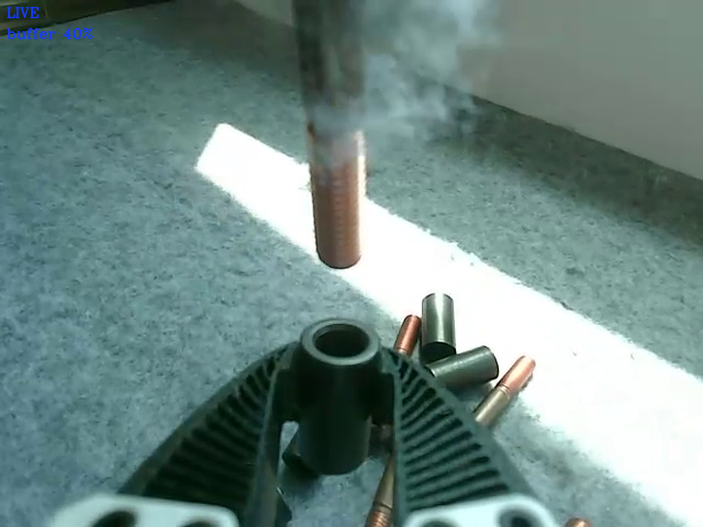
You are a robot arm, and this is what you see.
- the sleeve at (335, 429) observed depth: 117 mm.
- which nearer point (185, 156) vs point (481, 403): Point (481, 403).
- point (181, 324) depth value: 258 mm.
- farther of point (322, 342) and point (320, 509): Point (320, 509).
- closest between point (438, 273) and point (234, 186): Point (438, 273).
